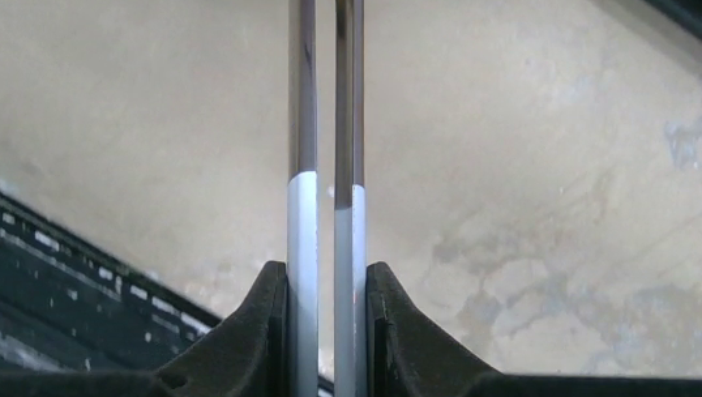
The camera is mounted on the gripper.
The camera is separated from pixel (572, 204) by 36 cm.
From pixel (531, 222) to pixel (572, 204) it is 3 cm.
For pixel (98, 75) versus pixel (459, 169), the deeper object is pixel (459, 169).
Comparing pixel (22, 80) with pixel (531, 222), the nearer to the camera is pixel (22, 80).
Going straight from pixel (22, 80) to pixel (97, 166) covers 6 cm.
